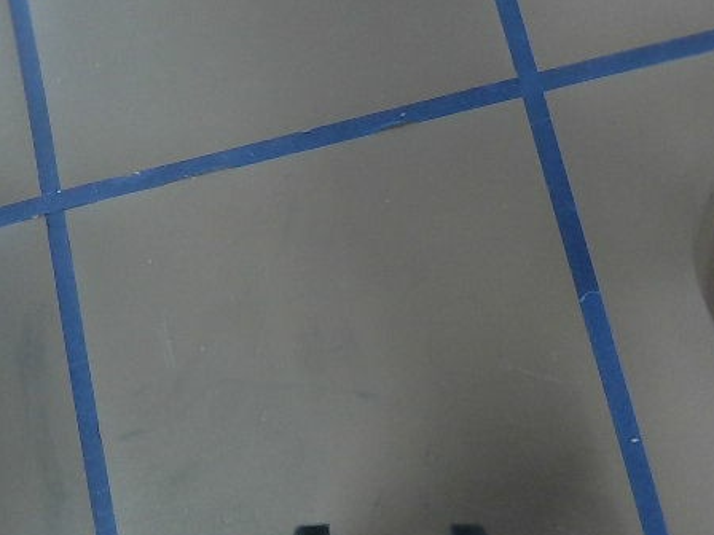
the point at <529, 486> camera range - 32.1 cm
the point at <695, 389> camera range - 32.4 cm
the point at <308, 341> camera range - 33.9 cm
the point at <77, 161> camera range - 36.3 cm
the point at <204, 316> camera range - 34.5 cm
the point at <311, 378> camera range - 33.6 cm
